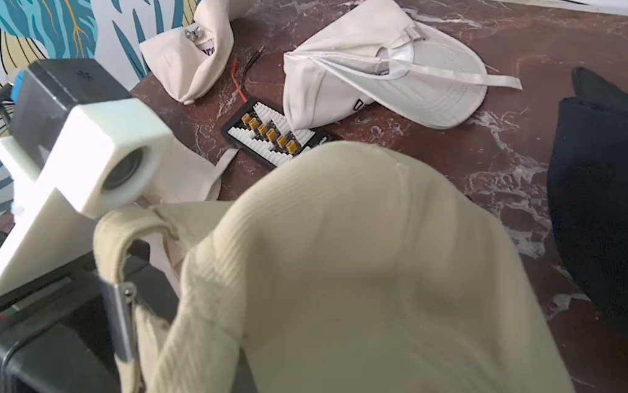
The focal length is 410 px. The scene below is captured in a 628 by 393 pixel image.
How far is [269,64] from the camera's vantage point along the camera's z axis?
0.61m

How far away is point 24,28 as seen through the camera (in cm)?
56.1

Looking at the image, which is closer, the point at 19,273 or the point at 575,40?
the point at 19,273

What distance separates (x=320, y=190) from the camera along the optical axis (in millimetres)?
108

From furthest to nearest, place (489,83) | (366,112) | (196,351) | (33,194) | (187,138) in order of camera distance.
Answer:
(187,138) → (366,112) → (489,83) → (33,194) → (196,351)

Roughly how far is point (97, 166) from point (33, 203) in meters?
0.03

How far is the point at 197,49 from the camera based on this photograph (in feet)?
2.03

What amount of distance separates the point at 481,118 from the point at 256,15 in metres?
0.41

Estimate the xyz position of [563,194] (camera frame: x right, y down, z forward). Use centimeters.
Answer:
(15.0, -0.5, 30.7)

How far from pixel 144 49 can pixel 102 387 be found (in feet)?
1.98

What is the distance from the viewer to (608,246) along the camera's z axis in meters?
0.32

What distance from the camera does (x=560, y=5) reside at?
21.23 inches

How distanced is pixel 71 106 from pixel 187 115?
0.52 meters

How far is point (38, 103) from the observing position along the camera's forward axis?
0.11 metres

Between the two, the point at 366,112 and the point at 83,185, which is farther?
the point at 366,112

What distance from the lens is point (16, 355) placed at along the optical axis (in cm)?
11.7

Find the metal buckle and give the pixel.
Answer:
(123, 320)

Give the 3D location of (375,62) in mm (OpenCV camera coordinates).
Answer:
(64, -137, 463)
